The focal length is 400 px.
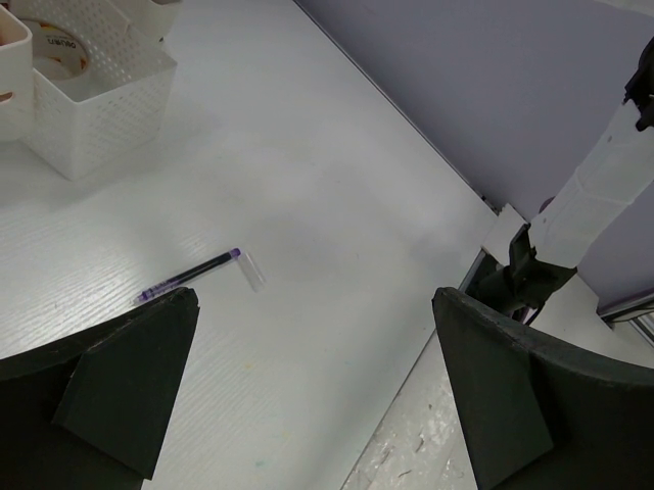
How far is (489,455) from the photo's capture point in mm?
101

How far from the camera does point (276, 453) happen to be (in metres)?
0.35

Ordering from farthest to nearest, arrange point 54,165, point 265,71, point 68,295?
point 265,71 → point 54,165 → point 68,295

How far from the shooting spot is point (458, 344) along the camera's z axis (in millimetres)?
125

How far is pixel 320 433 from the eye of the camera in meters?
0.38

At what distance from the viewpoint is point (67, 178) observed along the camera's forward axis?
1.238ft

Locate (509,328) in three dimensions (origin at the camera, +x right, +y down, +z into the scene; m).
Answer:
(0.045, 0.019, 0.099)

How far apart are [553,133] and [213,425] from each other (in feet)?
2.37

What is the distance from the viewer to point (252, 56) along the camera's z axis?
628 millimetres

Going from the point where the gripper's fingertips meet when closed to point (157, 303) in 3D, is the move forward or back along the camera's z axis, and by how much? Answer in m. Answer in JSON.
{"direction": "back", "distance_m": 0.026}

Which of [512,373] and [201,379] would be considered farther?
[201,379]

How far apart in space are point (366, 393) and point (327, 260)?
6.35 inches

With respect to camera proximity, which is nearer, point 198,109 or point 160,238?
point 160,238

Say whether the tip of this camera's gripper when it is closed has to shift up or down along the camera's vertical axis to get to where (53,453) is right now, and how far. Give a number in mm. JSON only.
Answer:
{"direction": "down", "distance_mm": 22}

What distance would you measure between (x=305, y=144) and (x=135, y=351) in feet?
1.69

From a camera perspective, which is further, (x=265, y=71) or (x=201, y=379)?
(x=265, y=71)

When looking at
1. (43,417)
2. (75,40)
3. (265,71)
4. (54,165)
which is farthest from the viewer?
(265,71)

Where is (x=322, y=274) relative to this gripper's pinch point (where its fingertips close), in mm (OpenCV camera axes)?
(-3, 12, 331)

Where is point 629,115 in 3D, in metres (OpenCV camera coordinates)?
(0.277, -0.124, 0.365)

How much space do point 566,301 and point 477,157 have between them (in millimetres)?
323

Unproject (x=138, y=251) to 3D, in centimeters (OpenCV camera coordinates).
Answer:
(-18.2, 0.1, 37.9)

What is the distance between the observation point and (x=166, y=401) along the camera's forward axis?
12.4cm

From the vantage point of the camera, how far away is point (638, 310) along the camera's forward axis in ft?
2.44

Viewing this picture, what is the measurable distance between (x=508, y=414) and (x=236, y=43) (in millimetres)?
672

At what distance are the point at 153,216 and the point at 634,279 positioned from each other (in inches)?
32.97

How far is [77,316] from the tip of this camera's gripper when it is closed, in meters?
0.27

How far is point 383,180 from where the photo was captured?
25.30 inches
